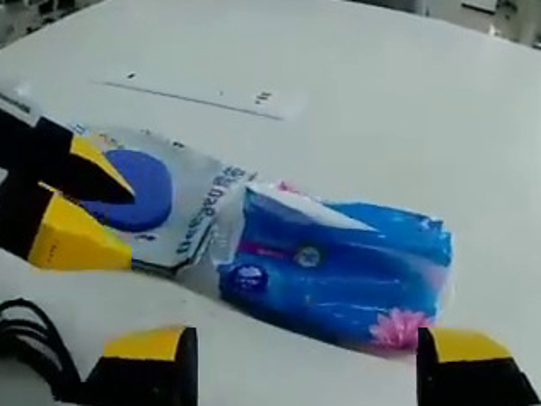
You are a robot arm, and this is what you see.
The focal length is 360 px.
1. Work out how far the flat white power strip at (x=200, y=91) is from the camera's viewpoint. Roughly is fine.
43 centimetres.
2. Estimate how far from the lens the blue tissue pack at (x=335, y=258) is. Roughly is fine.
22 centimetres.
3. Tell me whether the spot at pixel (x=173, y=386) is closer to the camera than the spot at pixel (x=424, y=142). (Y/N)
Y.
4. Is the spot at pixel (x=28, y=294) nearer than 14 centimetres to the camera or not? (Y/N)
N.
